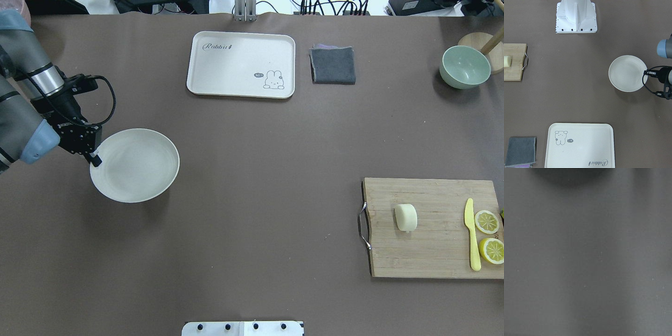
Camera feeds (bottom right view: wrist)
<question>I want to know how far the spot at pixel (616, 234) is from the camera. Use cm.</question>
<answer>It's roughly 39.6cm from the lens.</answer>
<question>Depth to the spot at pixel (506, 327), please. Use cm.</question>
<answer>Approximately 43.8cm.</answer>
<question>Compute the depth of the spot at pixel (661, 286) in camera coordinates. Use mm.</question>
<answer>Maybe 387mm.</answer>
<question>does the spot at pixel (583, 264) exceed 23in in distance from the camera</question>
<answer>no</answer>
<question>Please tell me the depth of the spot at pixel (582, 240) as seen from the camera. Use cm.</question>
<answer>40.7cm, roughly.</answer>
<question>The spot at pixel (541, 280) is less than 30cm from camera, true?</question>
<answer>no</answer>
